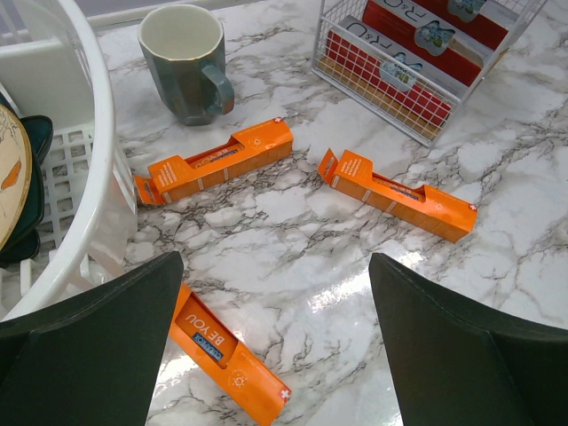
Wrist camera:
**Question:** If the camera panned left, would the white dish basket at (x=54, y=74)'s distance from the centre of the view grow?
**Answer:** No.

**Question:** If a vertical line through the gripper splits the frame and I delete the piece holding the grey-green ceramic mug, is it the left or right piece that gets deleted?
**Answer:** Left.

